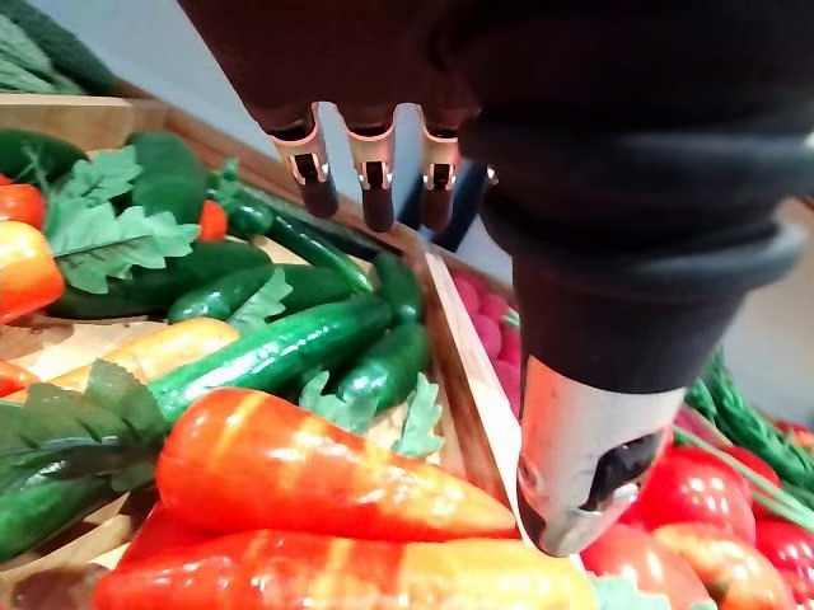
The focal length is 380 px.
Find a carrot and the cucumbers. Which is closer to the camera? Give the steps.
Carrot: pixel (319, 477), depth ≈ 12.6 cm
Cucumbers: pixel (286, 350), depth ≈ 20.6 cm
Compare the depths: 12.6 < 20.6
Closer to the camera: carrot
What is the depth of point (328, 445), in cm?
13.2
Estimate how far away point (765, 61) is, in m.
0.038
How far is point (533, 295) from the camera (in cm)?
6.8
